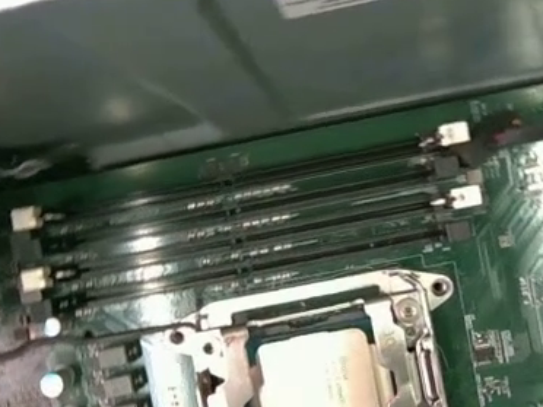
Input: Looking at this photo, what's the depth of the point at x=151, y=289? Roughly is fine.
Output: 209mm
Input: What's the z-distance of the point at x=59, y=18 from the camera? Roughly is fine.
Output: 94mm
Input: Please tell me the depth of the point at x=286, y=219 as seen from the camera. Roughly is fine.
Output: 201mm
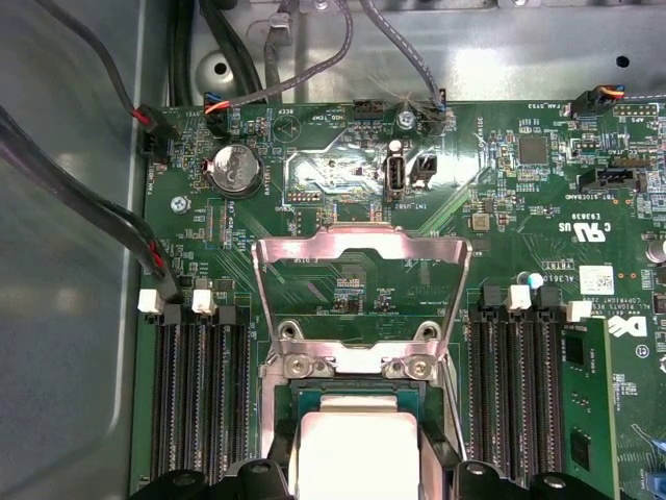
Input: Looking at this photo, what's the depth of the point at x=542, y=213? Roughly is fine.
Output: 165mm
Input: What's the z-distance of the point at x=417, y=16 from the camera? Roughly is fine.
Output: 192mm
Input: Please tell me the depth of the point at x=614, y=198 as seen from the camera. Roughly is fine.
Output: 164mm
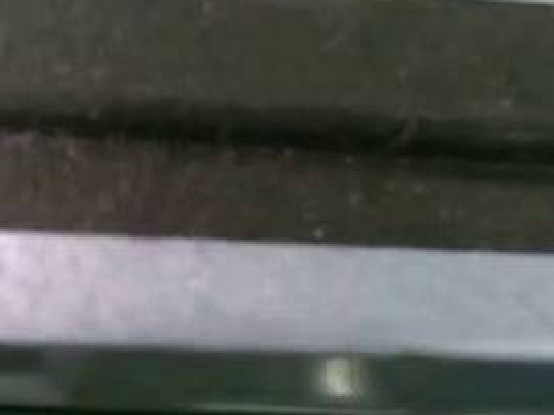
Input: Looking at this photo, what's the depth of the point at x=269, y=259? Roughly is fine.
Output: 39mm
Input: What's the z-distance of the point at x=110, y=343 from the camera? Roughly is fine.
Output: 36mm
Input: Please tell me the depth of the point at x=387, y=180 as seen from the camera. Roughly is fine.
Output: 42mm
